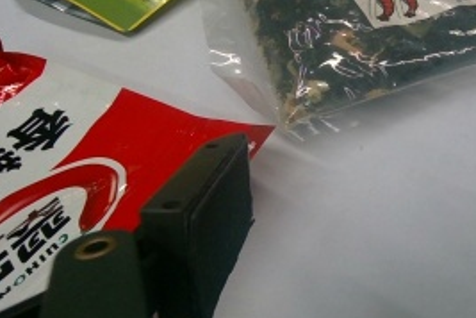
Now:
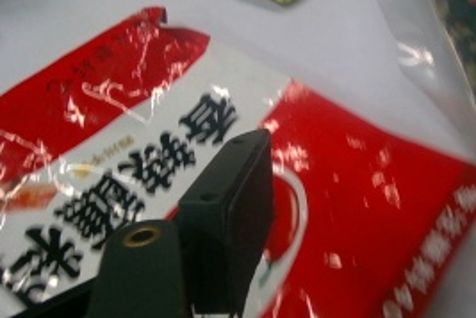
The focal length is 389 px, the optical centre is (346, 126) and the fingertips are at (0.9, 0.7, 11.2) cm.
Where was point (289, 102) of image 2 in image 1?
[118, 107]
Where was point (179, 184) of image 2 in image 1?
[0, 185]
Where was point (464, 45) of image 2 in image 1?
[269, 50]
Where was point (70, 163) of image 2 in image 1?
out of view
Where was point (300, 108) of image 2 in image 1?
[128, 110]
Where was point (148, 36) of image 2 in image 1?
out of view
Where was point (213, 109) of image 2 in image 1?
[45, 121]
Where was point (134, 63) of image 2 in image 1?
out of view
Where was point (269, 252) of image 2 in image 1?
[84, 225]
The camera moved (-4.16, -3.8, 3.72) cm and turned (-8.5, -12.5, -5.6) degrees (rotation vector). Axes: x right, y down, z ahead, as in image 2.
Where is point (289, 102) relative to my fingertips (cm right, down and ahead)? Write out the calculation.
Same point in image 1: (118, 107)
Lens distortion: small
With the camera's turn undone = (118, 107) rotated by (8.5, 12.5, 5.6) degrees = (222, 36)
Shift in x = 222 - 289 = -67 px
Pixels from centre = 222 - 346 = -124 px
Depth = (focal length * move right - pixels from centre * move ahead) / shift = (389 * (-4.16) - (-124) * 3.72) / (-67) = (-1618.24 - (-461.28)) / (-67) = -1156.96 / (-67) = 17.3 cm
Right of the camera = (x - centre x) * depth / focal length = (289 - 346) * 17.3 / 389 = -2.5 cm
Down from the camera = (y - centre y) * depth / focal length = (102 - 126) * 17.3 / 389 = -1.1 cm
From the fingertips = (right, down, depth) - fingertips = (-2.5, -1.1, 17.3) - (0.9, 0.7, 11.2) = (-3.4, -1.8, 6.1) cm
Between the fingers? no
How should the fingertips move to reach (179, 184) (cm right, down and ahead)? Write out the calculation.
Same point in image 1: (0, 185)
Lens distortion: small
With the camera's turn undone = (0, 185) rotated by (8.5, 12.5, 5.6) degrees = (129, 97)
Shift in y = 97 - 184 = -87 px
Pixels from centre = 97 - 126 = -29 px
Depth = (focal length * move down - pixels from centre * move ahead) / shift = (389 * (-3.8) - (-29) * 3.72) / (-87) = (-1478.2 - (-107.88)) / (-87) = -1370.32 / (-87) = 15.8 cm
Right of the camera = (x - centre x) * depth / focal length = (179 - 346) * 15.8 / 389 = -6.8 cm
Down from the camera = (y - centre y) * depth / focal length = (184 - 126) * 15.8 / 389 = 2.4 cm
From the fingertips = (right, down, depth) - fingertips = (-6.8, 2.4, 15.8) - (0.9, 0.7, 11.2) = (-7.7, 1.7, 4.6) cm
Between the fingers? no
